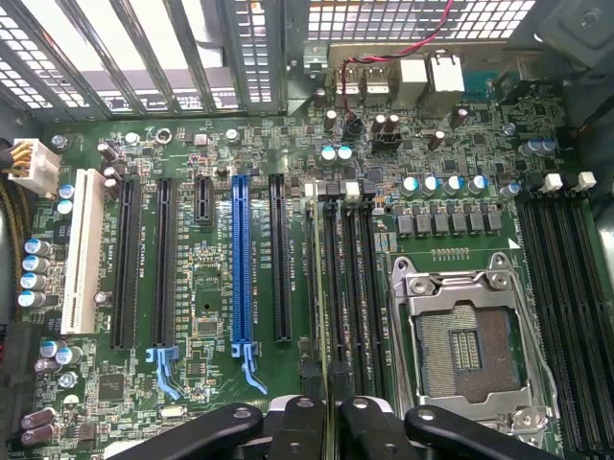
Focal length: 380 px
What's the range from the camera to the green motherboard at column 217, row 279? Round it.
20 cm
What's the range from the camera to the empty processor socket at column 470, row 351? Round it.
20 cm
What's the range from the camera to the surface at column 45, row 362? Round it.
18 cm
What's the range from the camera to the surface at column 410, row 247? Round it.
21 cm
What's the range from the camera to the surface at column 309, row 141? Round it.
22 cm
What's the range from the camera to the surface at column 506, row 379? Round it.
19 cm
